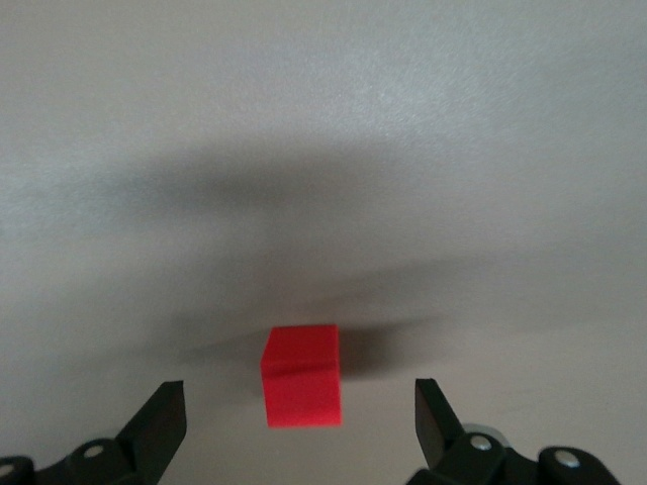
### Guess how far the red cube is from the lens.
17.2 centimeters

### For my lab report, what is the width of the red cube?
3.4 centimeters

